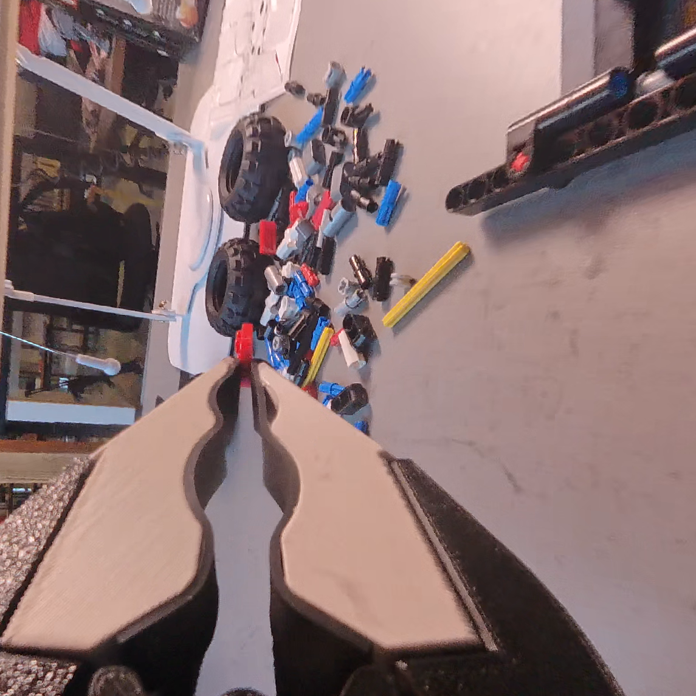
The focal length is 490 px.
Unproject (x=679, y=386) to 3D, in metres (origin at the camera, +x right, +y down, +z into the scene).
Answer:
(0.065, 0.010, 0.114)

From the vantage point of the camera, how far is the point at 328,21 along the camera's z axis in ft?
0.867

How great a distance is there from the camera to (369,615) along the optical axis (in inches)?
2.56

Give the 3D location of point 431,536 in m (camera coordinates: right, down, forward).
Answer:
(0.013, 0.032, 0.081)

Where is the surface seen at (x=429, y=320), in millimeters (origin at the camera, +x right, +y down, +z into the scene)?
(25, -7, 176)

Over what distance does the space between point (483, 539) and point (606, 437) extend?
5.5cm

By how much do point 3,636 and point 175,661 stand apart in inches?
0.93

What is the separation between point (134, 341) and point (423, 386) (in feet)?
14.016

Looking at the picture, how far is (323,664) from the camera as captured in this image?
0.066 m

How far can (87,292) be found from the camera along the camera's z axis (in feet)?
7.171

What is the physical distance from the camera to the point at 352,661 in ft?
0.205

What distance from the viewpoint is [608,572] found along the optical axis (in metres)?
0.116

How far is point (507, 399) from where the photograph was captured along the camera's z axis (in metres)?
0.146

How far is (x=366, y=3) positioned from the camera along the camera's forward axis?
237 mm

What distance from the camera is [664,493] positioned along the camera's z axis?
0.366 feet
